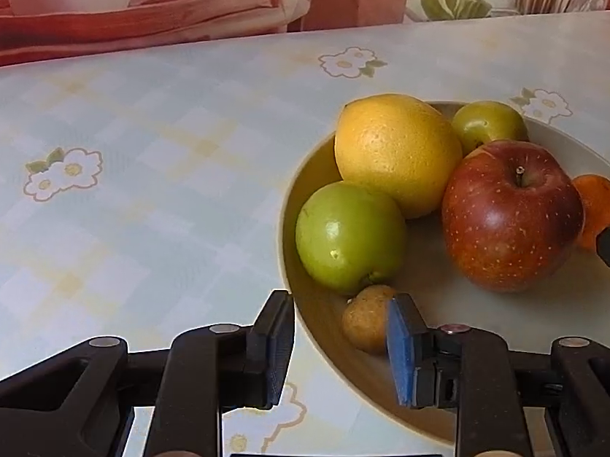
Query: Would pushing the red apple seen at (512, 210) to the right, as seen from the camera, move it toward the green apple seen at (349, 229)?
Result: no
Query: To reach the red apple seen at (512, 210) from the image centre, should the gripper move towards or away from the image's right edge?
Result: towards
